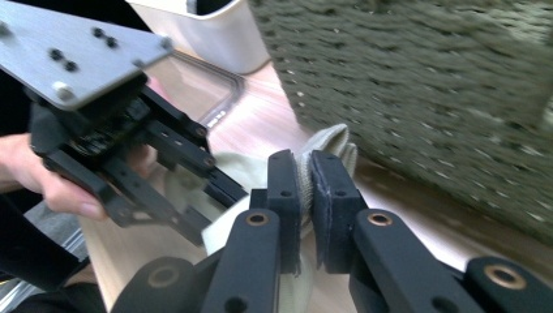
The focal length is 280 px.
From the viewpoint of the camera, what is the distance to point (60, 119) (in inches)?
6.13

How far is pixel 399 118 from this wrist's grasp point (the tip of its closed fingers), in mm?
68

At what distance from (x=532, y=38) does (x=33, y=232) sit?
580 millimetres

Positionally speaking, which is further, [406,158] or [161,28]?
[161,28]

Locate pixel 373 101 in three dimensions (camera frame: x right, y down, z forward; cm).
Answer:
(5.2, -2.9, 15.1)

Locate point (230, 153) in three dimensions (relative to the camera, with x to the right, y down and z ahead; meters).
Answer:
(-0.039, -0.002, 0.239)

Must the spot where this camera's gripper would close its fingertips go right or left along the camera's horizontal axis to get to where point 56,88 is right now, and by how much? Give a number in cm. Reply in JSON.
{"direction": "left", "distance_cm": 10.2}

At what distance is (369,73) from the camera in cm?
13.9

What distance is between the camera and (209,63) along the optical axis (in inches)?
14.29

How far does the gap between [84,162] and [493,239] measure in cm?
22.6

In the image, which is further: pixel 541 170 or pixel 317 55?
pixel 317 55

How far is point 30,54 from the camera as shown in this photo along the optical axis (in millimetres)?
124

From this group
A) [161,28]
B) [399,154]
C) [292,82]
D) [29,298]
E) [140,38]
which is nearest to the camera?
[140,38]

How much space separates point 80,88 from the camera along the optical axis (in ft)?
0.412

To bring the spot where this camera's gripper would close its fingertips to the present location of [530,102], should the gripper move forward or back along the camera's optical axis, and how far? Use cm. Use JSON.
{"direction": "back", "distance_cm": 1.9}

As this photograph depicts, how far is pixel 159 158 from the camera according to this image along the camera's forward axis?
22.2 centimetres

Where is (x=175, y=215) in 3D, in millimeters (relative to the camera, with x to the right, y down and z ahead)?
(-60, 36, 169)

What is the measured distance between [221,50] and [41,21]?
0.594ft

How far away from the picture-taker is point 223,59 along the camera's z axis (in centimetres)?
31.2

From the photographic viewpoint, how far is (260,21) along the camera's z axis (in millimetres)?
172

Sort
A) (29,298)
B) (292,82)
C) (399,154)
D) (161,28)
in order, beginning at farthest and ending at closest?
1. (161,28)
2. (29,298)
3. (292,82)
4. (399,154)

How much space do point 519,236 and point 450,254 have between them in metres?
0.033

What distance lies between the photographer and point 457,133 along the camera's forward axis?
0.124m

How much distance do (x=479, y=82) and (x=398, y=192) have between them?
3.48 inches

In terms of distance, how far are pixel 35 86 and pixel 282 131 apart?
165 millimetres

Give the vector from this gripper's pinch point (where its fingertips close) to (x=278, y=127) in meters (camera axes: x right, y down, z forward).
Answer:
(-0.007, -0.031, 0.137)
